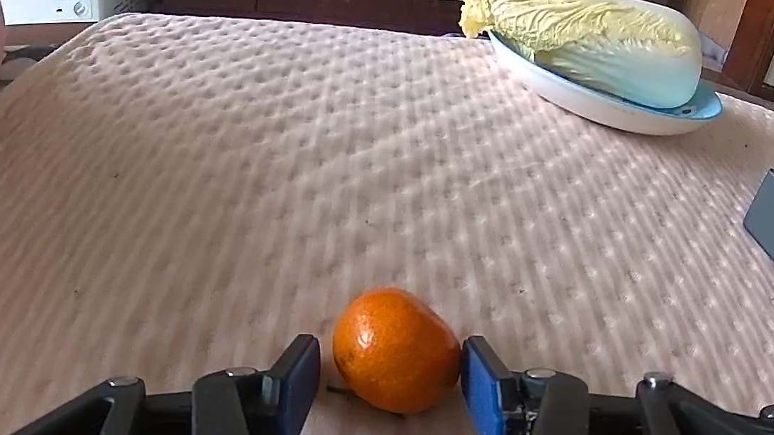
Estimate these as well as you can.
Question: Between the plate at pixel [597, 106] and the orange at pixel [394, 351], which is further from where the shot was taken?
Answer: The plate.

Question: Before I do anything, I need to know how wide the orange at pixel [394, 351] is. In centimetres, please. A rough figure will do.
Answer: 4 cm.

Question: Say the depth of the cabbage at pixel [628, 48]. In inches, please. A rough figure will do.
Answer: 14 in.

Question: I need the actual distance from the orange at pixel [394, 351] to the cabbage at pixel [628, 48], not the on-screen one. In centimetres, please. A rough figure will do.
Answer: 32 cm.

